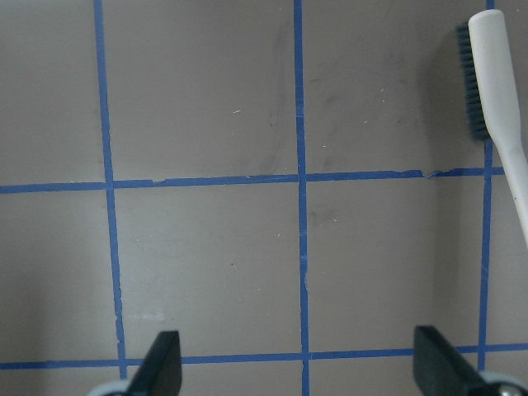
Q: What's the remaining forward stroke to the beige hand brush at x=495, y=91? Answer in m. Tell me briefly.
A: Roughly 0.279 meters.
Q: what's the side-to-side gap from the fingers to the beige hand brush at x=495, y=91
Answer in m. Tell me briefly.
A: 0.239 meters right, approximately.
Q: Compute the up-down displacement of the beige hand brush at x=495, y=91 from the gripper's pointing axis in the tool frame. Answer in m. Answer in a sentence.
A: It's 0.148 meters up.
